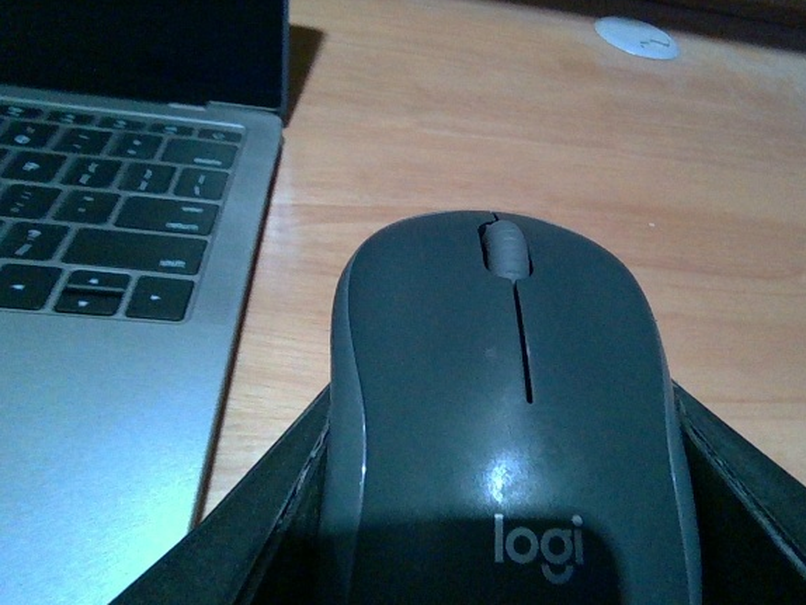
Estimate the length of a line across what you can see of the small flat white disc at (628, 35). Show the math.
Real size ≈ 7.0 cm
Endpoints: (594, 24), (678, 51)
Size in pixels = √((678 − 594)² + (51 − 24)²) = 88 px
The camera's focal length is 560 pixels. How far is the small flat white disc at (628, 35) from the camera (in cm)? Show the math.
Depth = focal length × real size / size in pixels = 560 × 7.0 / 88 = 44.5 cm
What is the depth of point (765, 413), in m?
0.200
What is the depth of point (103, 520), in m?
0.126
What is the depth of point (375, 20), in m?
0.376
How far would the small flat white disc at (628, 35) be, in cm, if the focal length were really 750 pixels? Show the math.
Depth = focal length × real size / size in pixels = 750 × 7.0 / 88 = 59.7 cm
